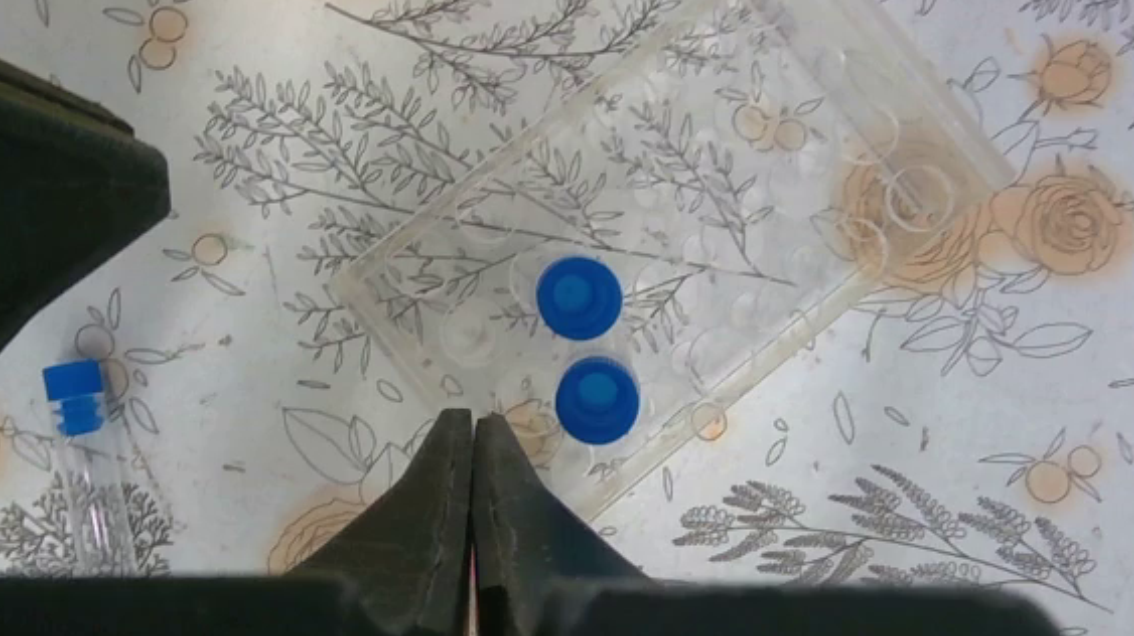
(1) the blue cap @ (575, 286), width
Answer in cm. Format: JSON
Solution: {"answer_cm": 1.3}
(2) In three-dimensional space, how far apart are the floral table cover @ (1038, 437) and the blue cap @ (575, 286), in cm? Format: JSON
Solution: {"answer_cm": 16.0}
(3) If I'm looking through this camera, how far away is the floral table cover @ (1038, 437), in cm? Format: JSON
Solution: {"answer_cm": 22.2}
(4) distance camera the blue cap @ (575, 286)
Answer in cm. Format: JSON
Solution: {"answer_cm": 13.3}
